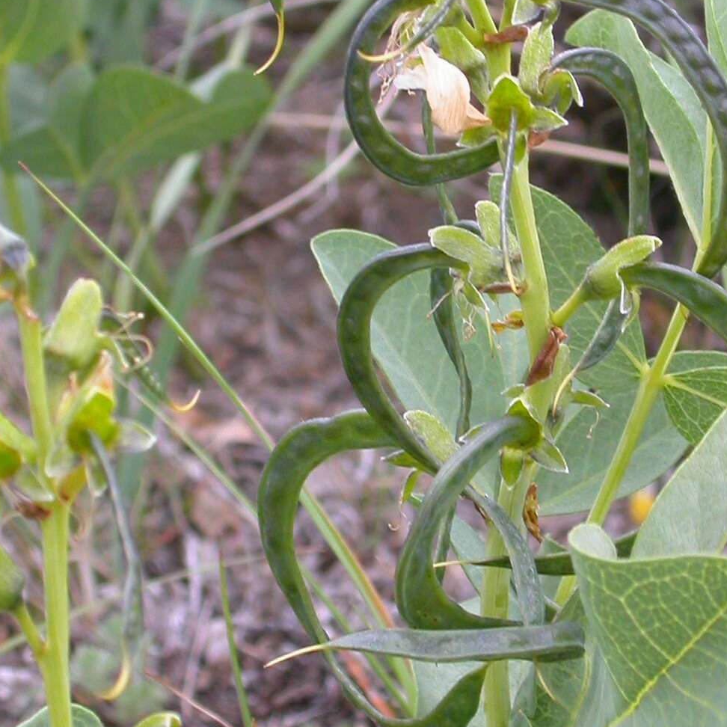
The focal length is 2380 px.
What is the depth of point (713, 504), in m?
0.300
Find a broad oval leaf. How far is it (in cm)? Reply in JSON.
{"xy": [667, 700], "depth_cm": 29.0}
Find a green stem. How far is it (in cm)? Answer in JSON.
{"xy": [60, 648], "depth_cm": 29.5}
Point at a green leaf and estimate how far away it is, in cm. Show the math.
Position in the image: (508, 360)
Edge pixels: (315, 238), (675, 458)
Size in pixels = sqrt((675 - 315)^2 + (458 - 238)^2) = 422 px
True size ≈ 6.6 cm
Depth = focal length * true size / size in pixels = 2380 * 6.6 / 422 = 37.2 cm
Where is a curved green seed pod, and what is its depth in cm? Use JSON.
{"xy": [293, 581], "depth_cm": 33.6}
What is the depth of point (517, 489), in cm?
33.4
